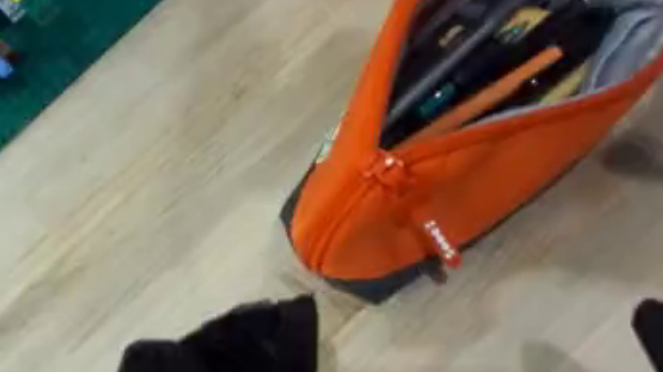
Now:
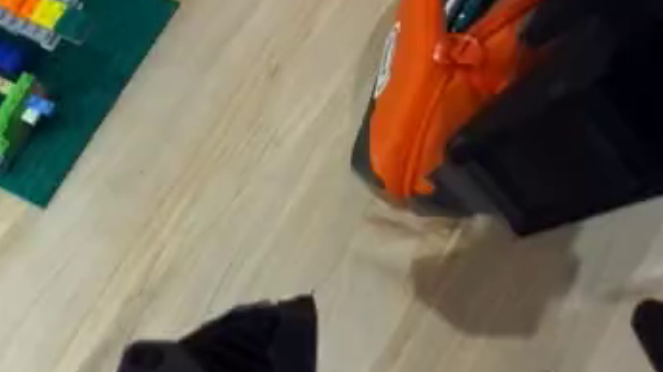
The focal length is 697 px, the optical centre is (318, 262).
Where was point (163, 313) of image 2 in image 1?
[63, 307]
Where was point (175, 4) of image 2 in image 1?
out of view
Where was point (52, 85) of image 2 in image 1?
[19, 45]
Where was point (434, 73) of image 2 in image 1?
[356, 179]
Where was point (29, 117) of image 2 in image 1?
out of view
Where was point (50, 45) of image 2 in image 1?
[13, 16]
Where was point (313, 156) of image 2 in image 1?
[250, 193]
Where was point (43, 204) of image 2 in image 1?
out of view
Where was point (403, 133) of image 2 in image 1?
[318, 221]
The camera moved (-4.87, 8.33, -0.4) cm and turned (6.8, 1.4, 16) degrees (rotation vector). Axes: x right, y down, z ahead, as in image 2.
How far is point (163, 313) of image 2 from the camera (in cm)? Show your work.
Same point in image 1: (63, 307)
Lens distortion: small
Without the rotation = (63, 307) rotated by (-6.8, -1.4, -16) degrees = (73, 464)
Parallax in y = 464 - 313 = 151 px
Pixels from centre = 464 - 262 = 202 px
Depth = (focal length * move down - pixels from centre * move ahead) / parallax = (697 * 8.33 - 202 * (-0.4)) / 151 = (5806.01 - (-80.8)) / 151 = 5886.81 / 151 = 39.0 cm
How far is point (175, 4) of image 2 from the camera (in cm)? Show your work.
Same point in image 1: out of view, so can't triangulate
Estimated depth ~ 45.3 cm
